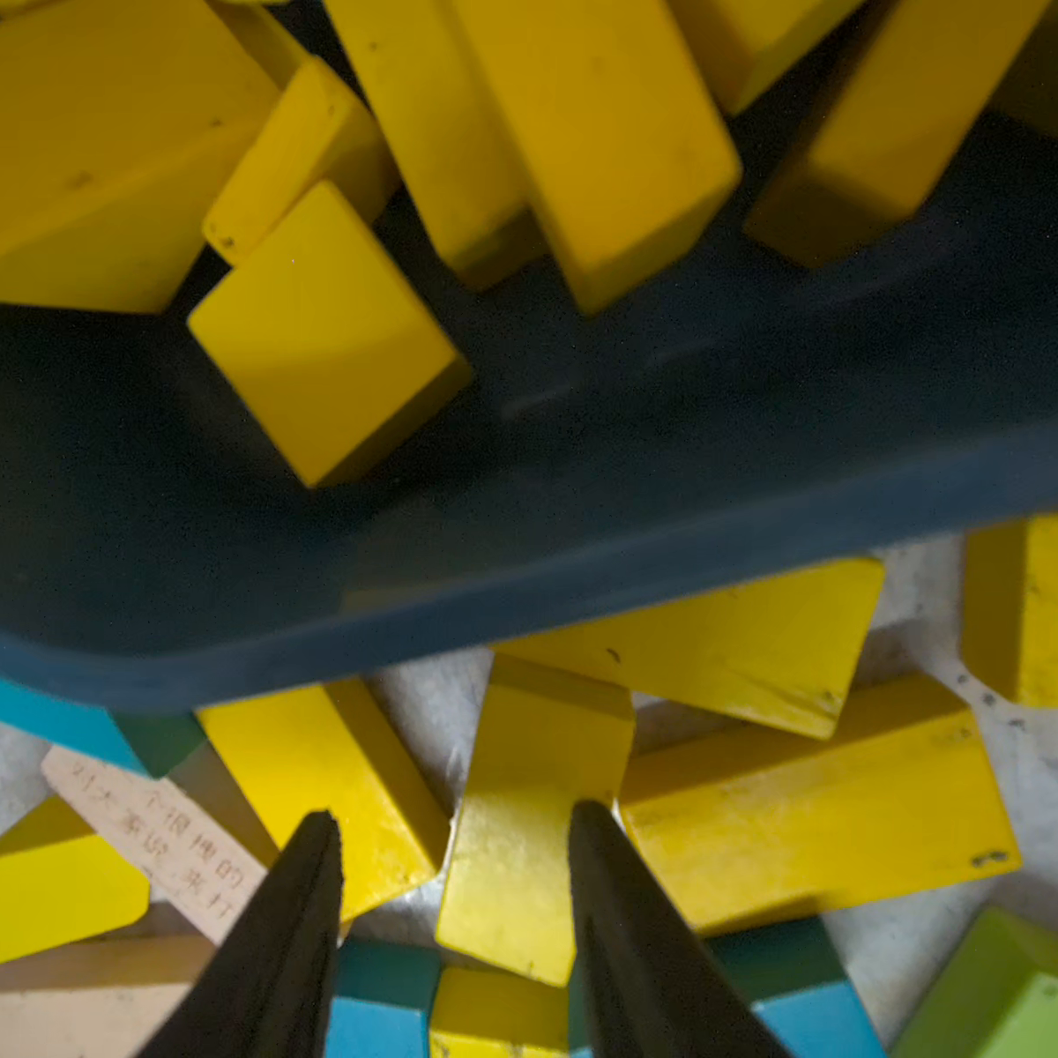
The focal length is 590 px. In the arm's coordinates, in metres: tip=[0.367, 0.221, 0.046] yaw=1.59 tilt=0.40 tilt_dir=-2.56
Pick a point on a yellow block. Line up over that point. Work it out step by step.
Yellow block: at (532, 760)
Spot straight below the gripper: (463, 821)
Error right in the image ≈ 0.011 m
Error up in the image ≈ 0.012 m
Image right, in the arm's axes = (cos(yaw), sin(yaw)) = (cos(1.59), sin(1.59)) = (-0.019, 1.000)
Image up, in the arm's axes = (-sin(yaw), cos(yaw)) = (-1.000, -0.019)
Move = error right × image right + error up × image up = 0.011 × (-0.019, 1.000) + 0.012 × (-1.000, -0.019) = (-0.012, 0.011) m
Target = tip + move = (0.367, 0.221) + (-0.012, 0.011) = (0.355, 0.232) m
Length of the move = √((-0.012)² + 0.011²) = 0.016 m
Already lined up (within 0.02 m)? 0.016 < 0.02, so yes
